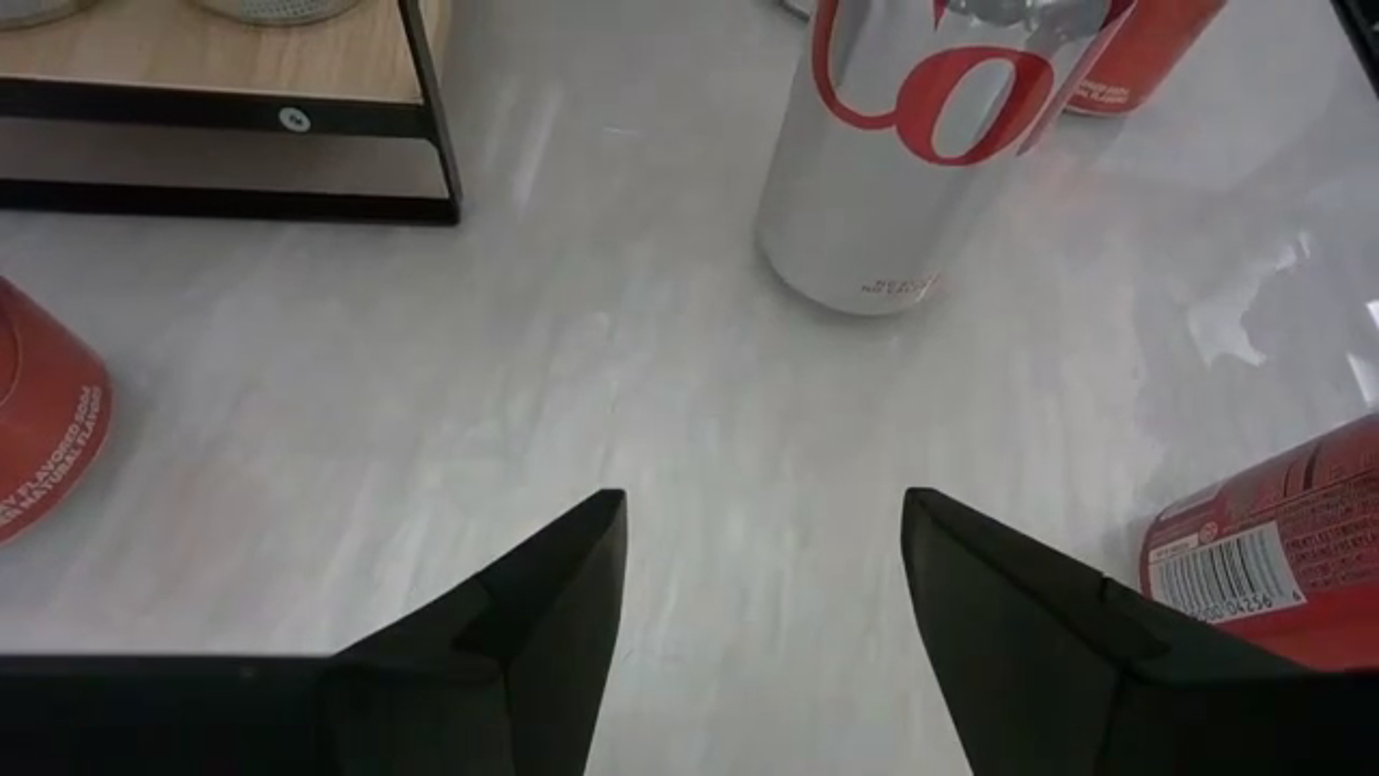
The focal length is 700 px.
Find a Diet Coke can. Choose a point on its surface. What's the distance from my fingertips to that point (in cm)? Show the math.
Where the fingertips would meet: at (760, 517), depth ~ 11.0 cm
Diet Coke can: at (936, 78), depth ~ 14.1 cm
Forward = object depth - fingertip depth = 14.1 - 11.0 = 3.1 cm
Right of the fingertips ~ 3.9 cm
Down from the fingertips ~ -8.4 cm
Distance = sqrt(forward**2 + right**2 + down**2) = sqrt(3.1**2 + 3.9**2 + (-8.4)**2) = 9.8 cm
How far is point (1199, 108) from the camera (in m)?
0.304
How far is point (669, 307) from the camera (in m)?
0.217
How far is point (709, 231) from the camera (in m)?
0.233
